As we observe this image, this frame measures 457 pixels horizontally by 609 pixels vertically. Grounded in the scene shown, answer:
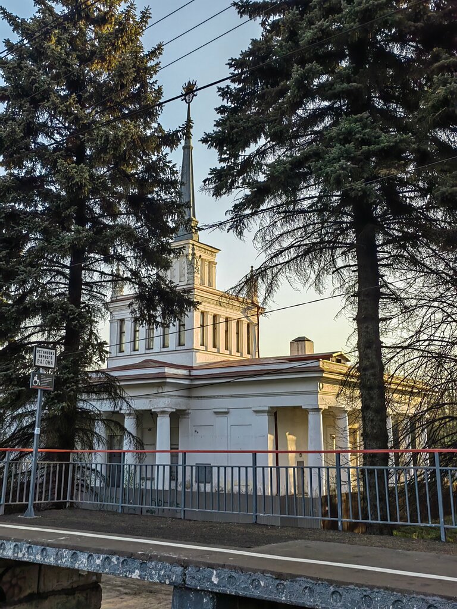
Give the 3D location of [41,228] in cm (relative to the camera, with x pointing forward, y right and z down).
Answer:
(1496, -498, -202)

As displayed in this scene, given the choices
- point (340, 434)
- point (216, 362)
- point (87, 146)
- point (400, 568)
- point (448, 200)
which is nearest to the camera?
point (400, 568)

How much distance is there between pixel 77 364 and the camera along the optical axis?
14.4 meters

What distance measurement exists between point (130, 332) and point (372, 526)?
32.5 metres

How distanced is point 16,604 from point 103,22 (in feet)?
52.8

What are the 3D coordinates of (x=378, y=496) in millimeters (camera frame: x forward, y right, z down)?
(7902, 2109, 2713)

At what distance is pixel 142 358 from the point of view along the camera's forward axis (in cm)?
4016

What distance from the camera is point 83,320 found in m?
14.4

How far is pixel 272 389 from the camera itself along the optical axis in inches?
1131

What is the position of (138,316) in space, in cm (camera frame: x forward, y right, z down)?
(1778, -284, 37)

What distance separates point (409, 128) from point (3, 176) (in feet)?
35.1

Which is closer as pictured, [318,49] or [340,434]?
[318,49]

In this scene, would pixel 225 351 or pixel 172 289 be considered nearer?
pixel 172 289

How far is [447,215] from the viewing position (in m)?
12.0

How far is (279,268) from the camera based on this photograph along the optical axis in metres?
13.9

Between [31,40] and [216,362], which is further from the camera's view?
[216,362]

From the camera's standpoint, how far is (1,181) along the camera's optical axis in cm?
1528

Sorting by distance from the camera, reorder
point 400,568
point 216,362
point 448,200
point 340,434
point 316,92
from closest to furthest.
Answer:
point 400,568
point 448,200
point 316,92
point 340,434
point 216,362

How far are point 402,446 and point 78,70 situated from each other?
13927 mm

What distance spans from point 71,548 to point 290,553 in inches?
106

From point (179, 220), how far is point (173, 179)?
4.13 ft

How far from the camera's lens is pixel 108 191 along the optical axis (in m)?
15.9

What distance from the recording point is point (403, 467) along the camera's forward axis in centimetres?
813
